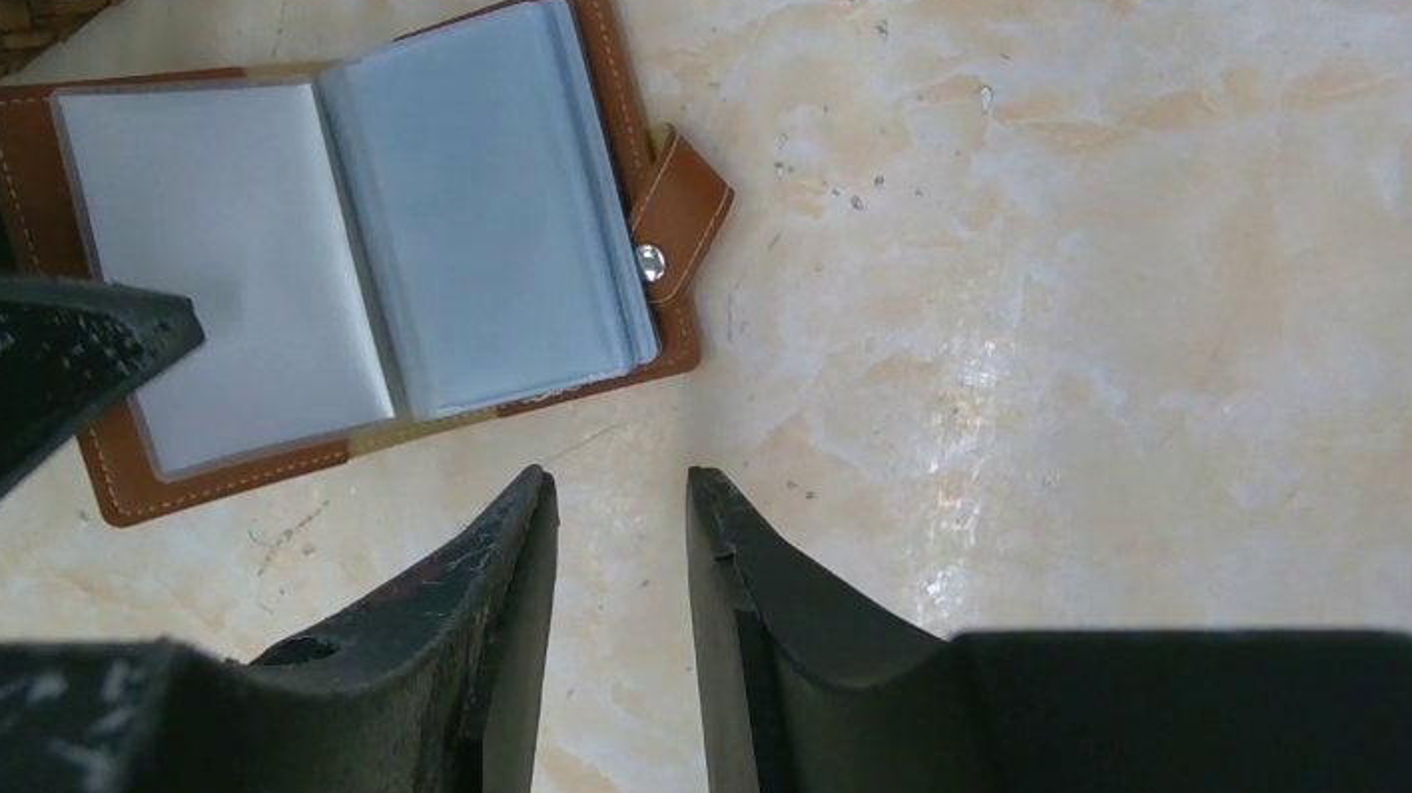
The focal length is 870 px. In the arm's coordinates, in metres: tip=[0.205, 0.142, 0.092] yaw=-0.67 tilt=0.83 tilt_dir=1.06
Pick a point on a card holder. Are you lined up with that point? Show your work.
Card holder: at (679, 196)
Going straight down, the gripper lands at: (679, 425)
Gap right in the picture ≈ 0.000 m
Gap up in the picture ≈ 0.058 m
Picture right, in the arm's axes = (cos(yaw), sin(yaw)) = (cos(-0.67), sin(-0.67)) = (0.784, -0.621)
Picture up, in the arm's axes = (-sin(yaw), cos(yaw)) = (0.621, 0.784)
Move = gap right × picture right + gap up × picture up = 0.000 × (0.784, -0.621) + 0.058 × (0.621, 0.784) = (0.036, 0.045) m
New position = tip + move = (0.205, 0.142) + (0.036, 0.045) = (0.241, 0.187) m
Distance to move = √(0.036² + 0.045²) = 0.058 m
Lined up (within 0.02 m)? 0.058 ≥ 0.02, so no
